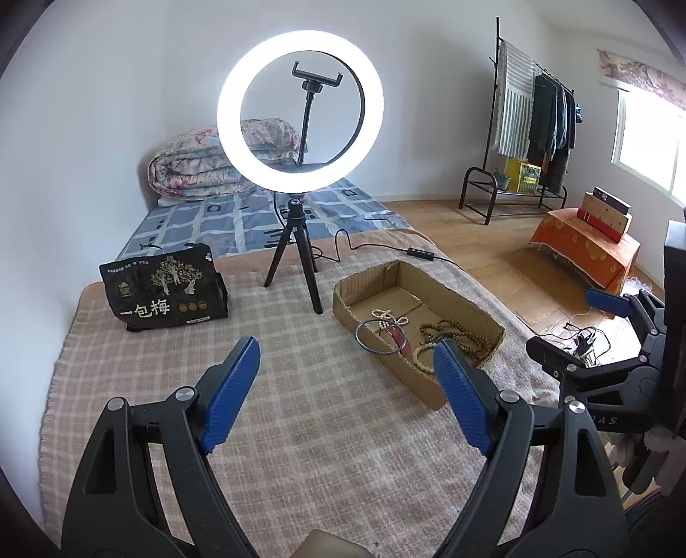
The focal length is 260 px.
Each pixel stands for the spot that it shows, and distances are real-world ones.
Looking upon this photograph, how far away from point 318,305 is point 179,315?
26.2cm

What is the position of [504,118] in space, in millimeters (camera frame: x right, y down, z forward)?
(1190, -1127, 1445)

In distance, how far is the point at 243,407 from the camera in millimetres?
307

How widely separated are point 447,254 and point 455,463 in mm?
1236

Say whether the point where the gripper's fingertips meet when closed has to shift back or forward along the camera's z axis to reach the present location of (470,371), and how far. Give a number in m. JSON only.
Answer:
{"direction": "back", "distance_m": 0.042}

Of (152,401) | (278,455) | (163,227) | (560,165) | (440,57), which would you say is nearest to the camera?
(278,455)

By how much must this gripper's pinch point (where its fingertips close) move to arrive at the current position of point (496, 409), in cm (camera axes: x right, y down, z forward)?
(5.0, 1.1, -6.3)

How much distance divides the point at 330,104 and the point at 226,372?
1772 mm

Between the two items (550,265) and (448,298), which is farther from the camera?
(550,265)

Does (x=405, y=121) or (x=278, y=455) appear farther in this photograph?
(x=405, y=121)

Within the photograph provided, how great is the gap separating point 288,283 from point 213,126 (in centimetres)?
93.5

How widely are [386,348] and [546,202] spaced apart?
3330 millimetres

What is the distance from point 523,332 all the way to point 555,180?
7.708ft

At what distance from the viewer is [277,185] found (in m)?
0.379

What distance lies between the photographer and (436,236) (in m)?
1.529

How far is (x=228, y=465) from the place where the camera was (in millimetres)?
235

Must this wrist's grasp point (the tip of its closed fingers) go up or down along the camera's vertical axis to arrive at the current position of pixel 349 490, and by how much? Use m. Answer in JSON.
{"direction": "down", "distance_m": 0.215}

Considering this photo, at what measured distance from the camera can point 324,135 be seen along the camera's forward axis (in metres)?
1.575

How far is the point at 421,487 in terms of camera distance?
0.224 m

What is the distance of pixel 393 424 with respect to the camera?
301 millimetres

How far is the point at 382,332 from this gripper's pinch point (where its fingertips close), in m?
0.314

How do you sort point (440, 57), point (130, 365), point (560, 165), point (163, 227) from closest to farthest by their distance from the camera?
point (130, 365) < point (163, 227) < point (440, 57) < point (560, 165)

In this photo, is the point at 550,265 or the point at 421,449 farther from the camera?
the point at 550,265

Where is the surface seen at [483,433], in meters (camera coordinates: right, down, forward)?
(0.044, 0.051, 0.063)

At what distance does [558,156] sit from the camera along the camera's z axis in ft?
5.429

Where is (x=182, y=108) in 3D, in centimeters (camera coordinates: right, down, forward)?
(-94.3, -94.9, 111.4)

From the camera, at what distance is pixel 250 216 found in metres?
0.878
